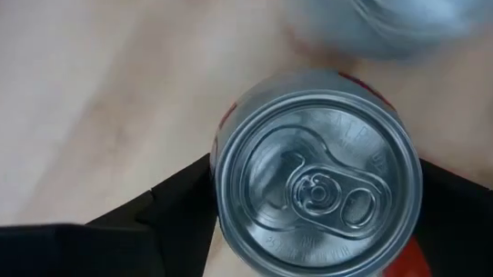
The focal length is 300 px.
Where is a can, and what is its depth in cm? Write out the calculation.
Location: (315, 162)
Edge pixels: (213, 173), (420, 173)
Size in the image = 420 − 213 = 207 px
Real size ≈ 5.8 cm
Depth = focal length × real size ÷ size in the image = 300 × 5.8 ÷ 207 = 8.4 cm
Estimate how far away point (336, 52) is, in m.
0.191
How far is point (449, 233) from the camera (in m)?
0.076
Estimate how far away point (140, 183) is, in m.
0.192
